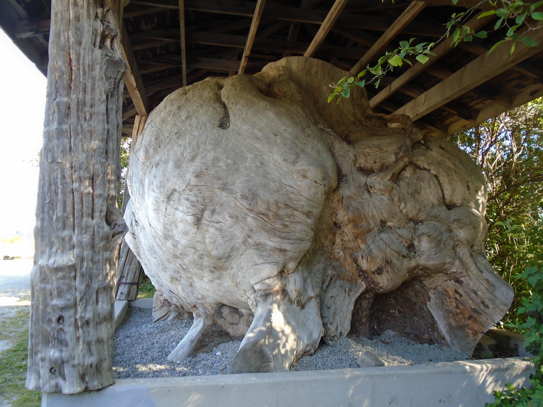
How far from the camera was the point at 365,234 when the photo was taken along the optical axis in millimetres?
3832

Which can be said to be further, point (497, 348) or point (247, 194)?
point (497, 348)

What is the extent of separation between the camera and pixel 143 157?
3.84m

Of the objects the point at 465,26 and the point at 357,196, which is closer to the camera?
the point at 465,26

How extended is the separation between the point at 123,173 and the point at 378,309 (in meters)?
7.73

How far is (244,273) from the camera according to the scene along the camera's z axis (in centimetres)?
329

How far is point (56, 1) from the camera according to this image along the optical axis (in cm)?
249

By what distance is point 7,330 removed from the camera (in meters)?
5.02

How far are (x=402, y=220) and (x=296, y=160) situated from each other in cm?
144

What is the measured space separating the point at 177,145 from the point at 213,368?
211cm

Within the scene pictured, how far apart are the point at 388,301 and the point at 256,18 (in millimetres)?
3481

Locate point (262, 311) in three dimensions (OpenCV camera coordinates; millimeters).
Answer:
(-78, 957, 3141)

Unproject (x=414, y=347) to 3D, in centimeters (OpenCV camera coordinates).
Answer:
(151, 152, 374)

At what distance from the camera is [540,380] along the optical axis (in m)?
3.10

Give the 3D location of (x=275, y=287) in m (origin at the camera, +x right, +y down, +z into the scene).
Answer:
(0.03, 0.75, 3.20)

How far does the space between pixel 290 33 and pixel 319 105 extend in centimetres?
143

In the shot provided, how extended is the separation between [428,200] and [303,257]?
1.68 meters

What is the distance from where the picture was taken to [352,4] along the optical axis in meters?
4.20

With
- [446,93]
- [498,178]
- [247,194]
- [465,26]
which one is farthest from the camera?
[498,178]

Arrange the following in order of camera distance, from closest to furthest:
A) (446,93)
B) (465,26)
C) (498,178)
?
(465,26)
(446,93)
(498,178)

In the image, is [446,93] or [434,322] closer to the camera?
[434,322]

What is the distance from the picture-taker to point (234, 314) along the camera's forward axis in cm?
384

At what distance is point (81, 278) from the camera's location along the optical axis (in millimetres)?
2319
